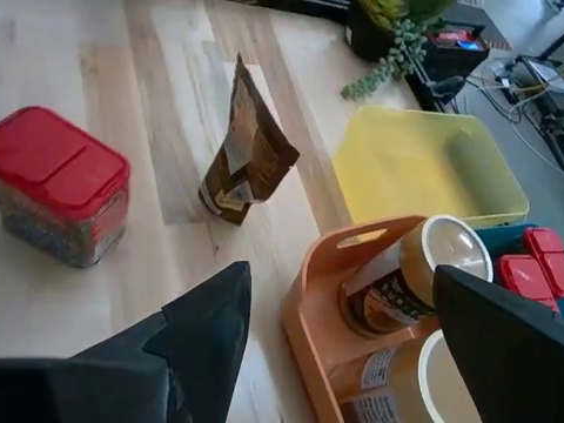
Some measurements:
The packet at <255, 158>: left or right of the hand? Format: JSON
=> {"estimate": "left"}
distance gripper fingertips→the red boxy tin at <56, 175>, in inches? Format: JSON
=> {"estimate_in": 6.7}
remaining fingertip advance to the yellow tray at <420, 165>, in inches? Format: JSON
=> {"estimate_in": 14.2}
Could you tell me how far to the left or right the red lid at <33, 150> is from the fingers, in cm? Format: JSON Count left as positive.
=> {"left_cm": 15.6}
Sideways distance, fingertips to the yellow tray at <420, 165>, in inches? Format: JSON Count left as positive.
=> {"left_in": -4.8}
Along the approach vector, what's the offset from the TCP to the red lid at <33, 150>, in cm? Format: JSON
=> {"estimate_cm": 9.9}
